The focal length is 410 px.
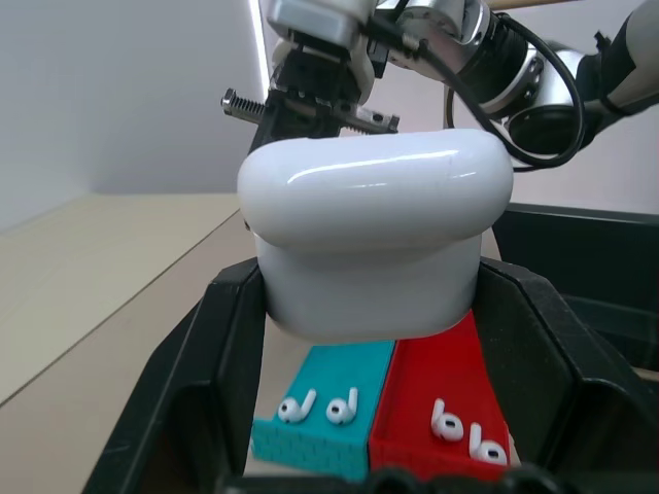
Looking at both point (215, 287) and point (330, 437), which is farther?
point (330, 437)

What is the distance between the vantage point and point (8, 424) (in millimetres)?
281

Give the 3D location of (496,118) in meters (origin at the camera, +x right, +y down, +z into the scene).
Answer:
(0.140, -0.110, 0.337)

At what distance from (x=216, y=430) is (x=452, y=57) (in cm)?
30.1

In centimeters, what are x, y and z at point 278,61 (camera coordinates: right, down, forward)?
(-2.9, -10.6, 22.6)

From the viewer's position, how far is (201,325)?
0.226 feet

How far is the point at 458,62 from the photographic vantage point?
29.3cm

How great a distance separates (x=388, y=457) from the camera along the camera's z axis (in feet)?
0.68

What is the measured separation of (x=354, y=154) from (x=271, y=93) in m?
0.17

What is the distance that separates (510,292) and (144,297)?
419mm

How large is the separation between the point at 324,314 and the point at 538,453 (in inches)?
1.88

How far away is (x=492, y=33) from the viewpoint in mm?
284

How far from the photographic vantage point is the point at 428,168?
0.07 meters

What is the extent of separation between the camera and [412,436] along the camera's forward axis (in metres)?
0.24

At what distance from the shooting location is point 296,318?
0.09 m

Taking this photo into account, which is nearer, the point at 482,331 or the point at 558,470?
the point at 558,470

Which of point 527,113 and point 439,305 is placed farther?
point 527,113

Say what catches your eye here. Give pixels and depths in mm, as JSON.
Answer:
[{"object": "white case", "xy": [375, 242], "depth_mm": 77}]
